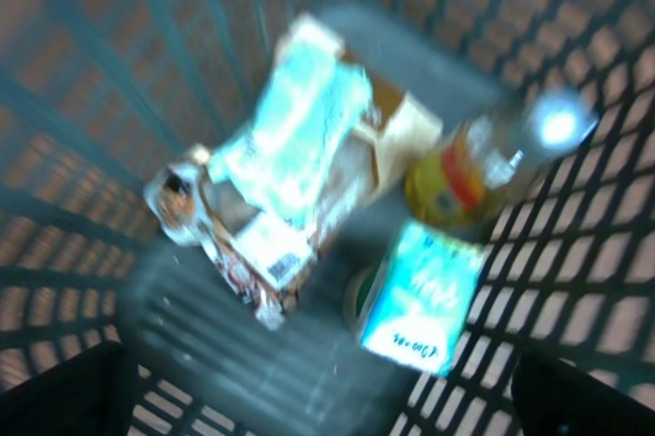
Q: Q: Based on the wrist camera image, which vertical direction must the end effector shift to point directly at the black basket at <78, 86>?
A: In the camera picture, the vertical way to aim at the black basket at <78, 86> is up.
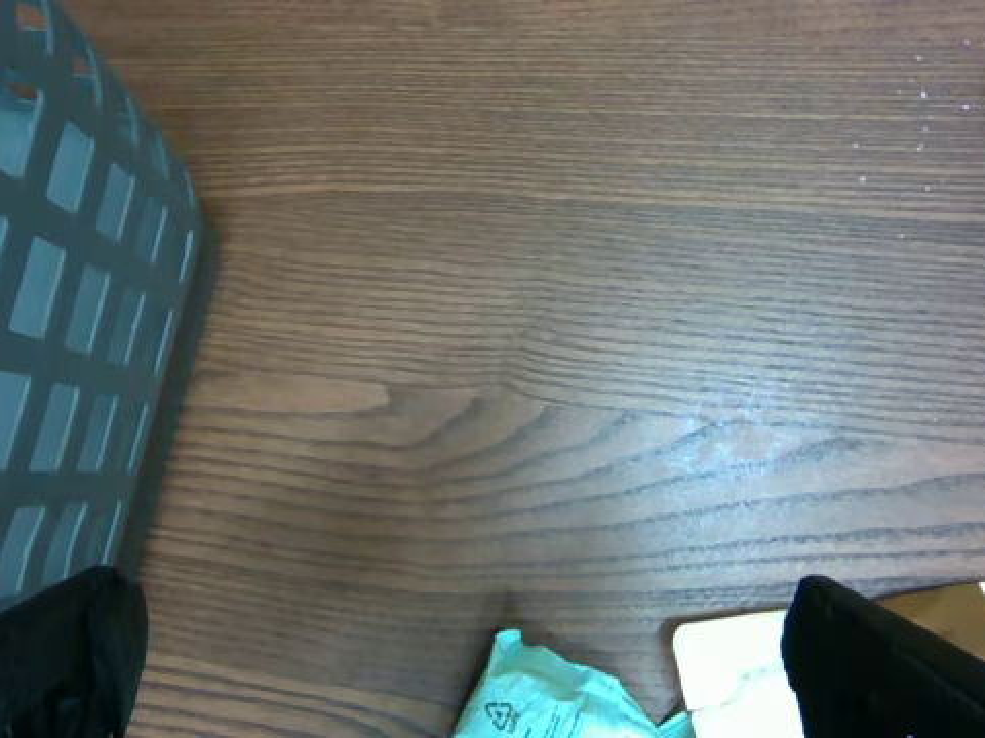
Q: Q: Based on the wrist camera image, which vertical direction must the end effector shift to point directly at the green packet at <542, 698>?
A: In the camera picture, the vertical way to aim at the green packet at <542, 698> is down.
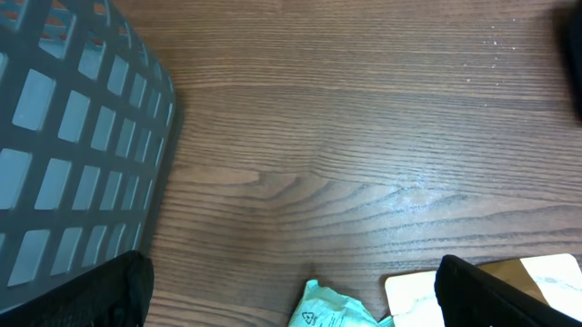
Q: Q: Based on the wrist camera image, which vertical direction must the end effector shift to point directly at the green packet at <328, 309>?
A: In the camera picture, the vertical way to aim at the green packet at <328, 309> is down.
